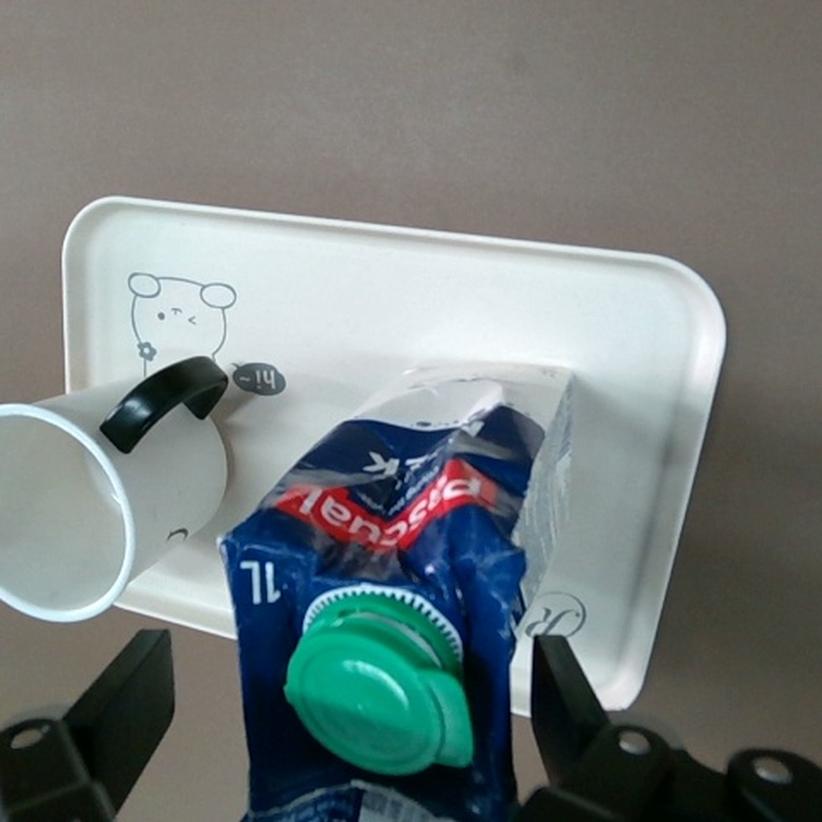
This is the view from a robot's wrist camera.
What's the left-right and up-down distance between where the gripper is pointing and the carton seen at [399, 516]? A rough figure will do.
0.01m to the right, then 0.04m up.

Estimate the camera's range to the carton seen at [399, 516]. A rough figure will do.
About 0.15m.

